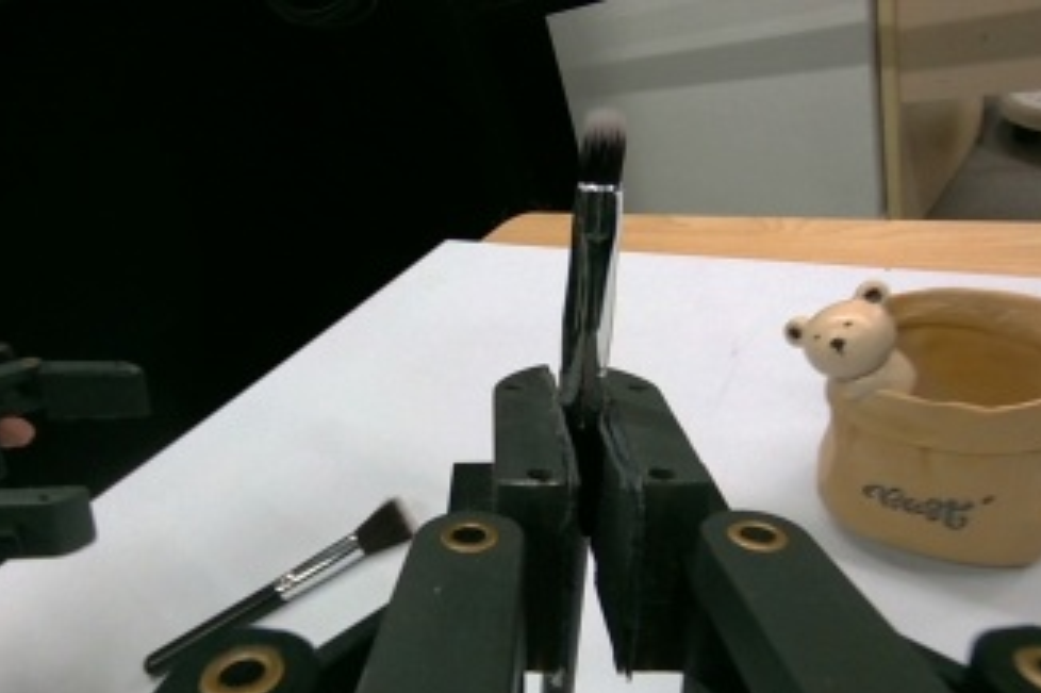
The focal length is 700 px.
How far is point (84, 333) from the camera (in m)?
1.125
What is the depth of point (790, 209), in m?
1.557
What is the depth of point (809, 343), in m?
0.229
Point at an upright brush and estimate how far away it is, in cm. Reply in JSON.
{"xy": [595, 241], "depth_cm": 9.2}
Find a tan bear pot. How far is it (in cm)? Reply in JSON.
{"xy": [962, 423], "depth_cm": 20.9}
